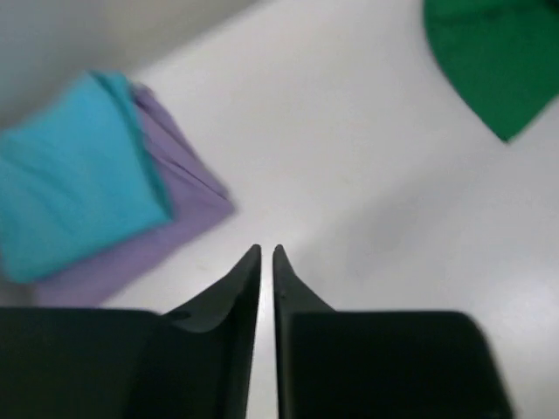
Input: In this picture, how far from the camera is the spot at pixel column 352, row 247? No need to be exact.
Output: 43 centimeters
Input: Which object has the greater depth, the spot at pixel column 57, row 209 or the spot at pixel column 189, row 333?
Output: The spot at pixel column 57, row 209
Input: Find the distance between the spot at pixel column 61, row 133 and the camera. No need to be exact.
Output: 41 centimeters
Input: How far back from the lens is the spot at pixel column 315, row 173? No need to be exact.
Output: 44 centimeters
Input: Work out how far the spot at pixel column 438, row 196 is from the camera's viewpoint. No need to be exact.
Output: 43 centimeters
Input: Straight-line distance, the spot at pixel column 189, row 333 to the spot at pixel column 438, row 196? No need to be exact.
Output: 44 centimeters
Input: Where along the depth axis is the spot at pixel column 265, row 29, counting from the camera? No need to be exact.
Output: 48 centimeters
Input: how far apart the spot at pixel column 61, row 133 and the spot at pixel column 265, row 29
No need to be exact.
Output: 30 centimeters
